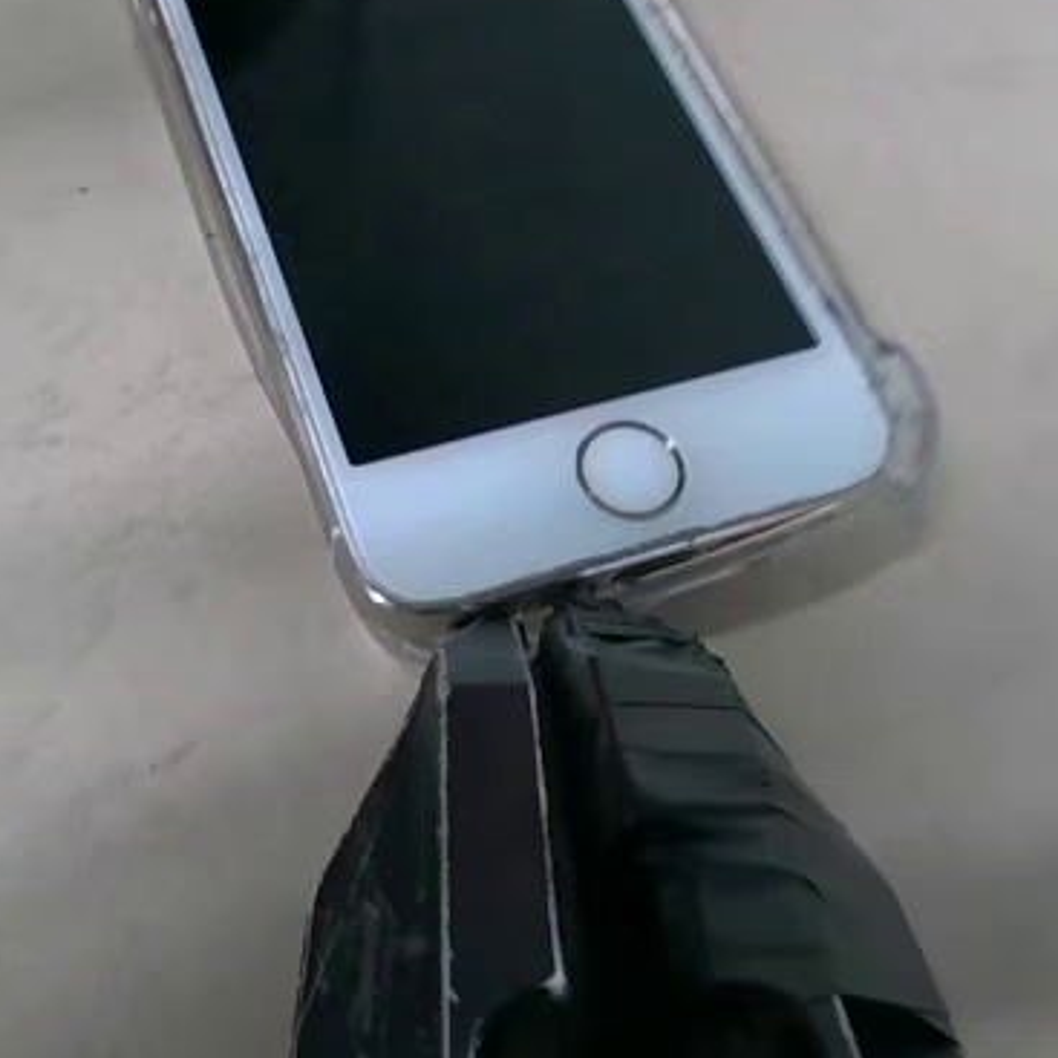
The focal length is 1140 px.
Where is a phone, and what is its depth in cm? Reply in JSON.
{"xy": [557, 353], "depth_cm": 11.1}
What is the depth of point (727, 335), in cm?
11.3
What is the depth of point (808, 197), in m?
0.130
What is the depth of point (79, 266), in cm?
12.3
